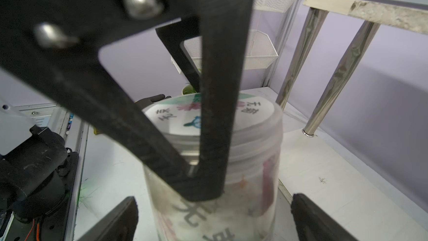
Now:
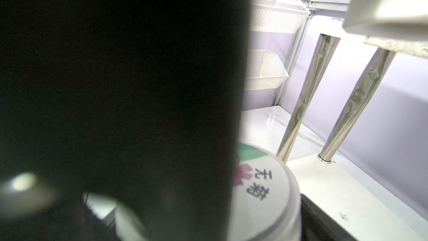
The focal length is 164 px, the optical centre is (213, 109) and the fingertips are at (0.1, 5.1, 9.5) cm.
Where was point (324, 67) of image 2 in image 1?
[311, 41]
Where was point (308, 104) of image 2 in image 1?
[295, 77]
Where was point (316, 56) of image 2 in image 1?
[305, 30]
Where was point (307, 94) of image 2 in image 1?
[295, 68]
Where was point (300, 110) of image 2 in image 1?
[288, 84]
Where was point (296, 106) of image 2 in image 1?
[283, 83]
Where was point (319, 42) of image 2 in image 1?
[308, 17]
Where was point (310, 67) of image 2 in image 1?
[298, 43]
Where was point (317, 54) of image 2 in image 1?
[305, 29]
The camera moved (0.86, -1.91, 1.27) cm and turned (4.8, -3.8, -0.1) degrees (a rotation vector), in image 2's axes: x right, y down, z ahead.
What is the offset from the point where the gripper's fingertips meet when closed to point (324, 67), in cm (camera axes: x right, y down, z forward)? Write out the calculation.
In image 1: (311, 41)
Lens distortion: small, but non-square pixels can throw off triangulation
Depth by eye ≈ 22.7 cm
Right of the camera ≈ 15.3 cm
Down from the camera ≈ -5.5 cm
Offset = (right, down, depth) - fingertips = (15.3, -5.5, 22.7) - (0.1, 5.1, 9.5) = (15.2, -10.6, 13.2) cm
Is that point where the fingertips would close? no
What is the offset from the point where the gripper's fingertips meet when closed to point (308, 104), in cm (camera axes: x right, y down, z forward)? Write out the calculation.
In image 1: (295, 77)
Lens distortion: small, but non-square pixels can throw off triangulation
Depth by eye ≈ 25.5 cm
Right of the camera = (x - centre x) · depth / focal length = (308 - 213) · 25.5 / 164 = 14.8 cm
Down from the camera = (y - centre y) · depth / focal length = (104 - 109) · 25.5 / 164 = -0.8 cm
Offset = (right, down, depth) - fingertips = (14.8, -0.8, 25.5) - (0.1, 5.1, 9.5) = (14.7, -5.9, 16.0) cm
Is that point where the fingertips would close? no
